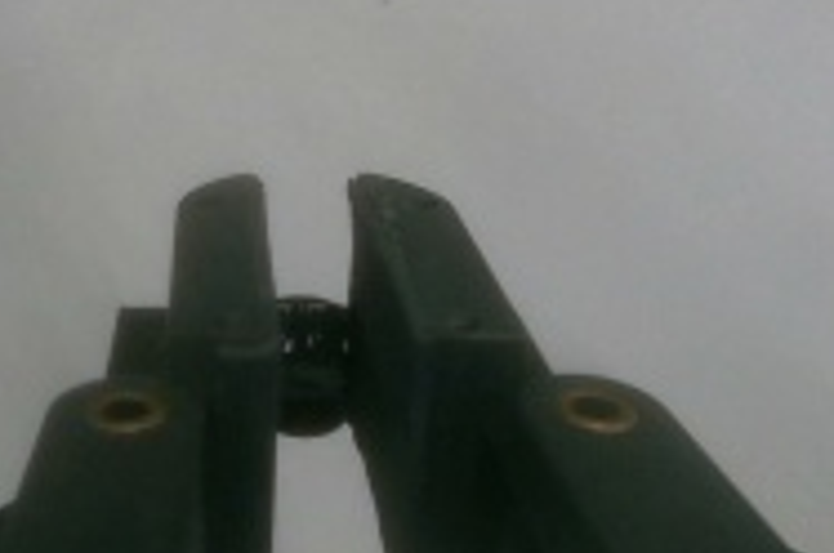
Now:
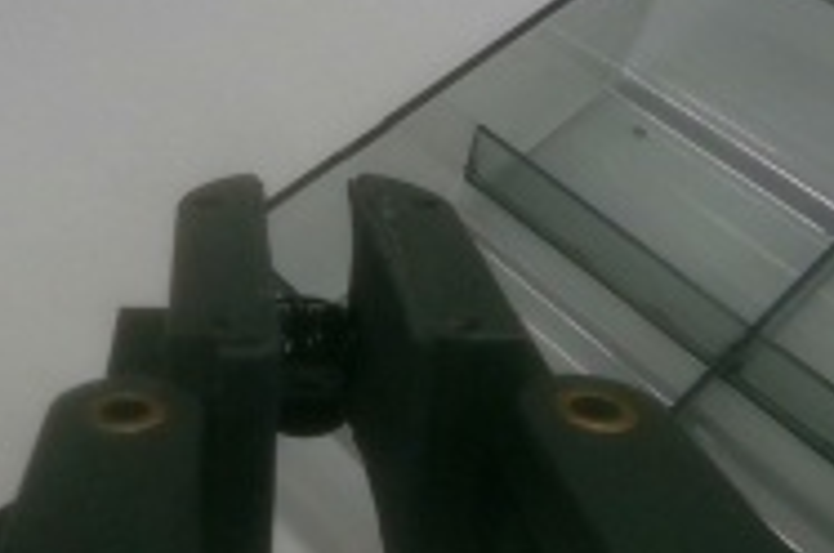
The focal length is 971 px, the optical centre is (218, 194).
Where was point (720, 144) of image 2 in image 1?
out of view
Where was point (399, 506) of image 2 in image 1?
on the gripper
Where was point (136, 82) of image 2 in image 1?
[781, 407]
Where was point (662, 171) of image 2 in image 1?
out of view
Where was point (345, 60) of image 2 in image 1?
out of view
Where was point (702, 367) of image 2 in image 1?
out of view
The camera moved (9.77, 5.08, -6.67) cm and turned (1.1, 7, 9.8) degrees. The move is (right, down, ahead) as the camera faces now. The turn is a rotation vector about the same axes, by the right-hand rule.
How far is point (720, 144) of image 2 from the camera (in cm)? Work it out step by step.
In image 1: out of view, so can't triangulate
Depth by eye ≈ 21.3 cm
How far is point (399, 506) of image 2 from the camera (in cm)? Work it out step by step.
In image 1: it moves with the camera, so can't triangulate
Depth by eye ≈ 8.0 cm
